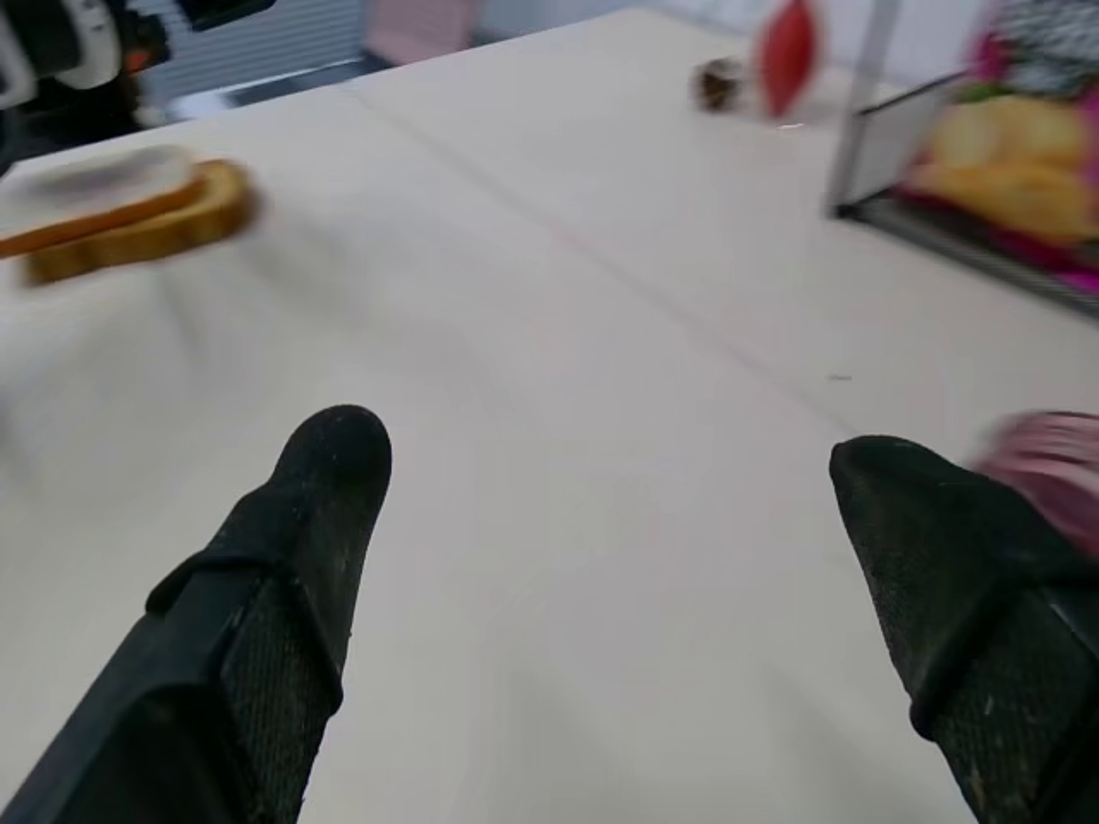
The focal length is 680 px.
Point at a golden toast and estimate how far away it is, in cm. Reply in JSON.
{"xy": [165, 215], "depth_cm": 44.7}
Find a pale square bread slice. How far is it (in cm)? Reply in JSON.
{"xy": [95, 179], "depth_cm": 47.9}
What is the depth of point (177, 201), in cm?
45.3
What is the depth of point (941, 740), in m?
0.076
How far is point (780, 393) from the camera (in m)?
0.324
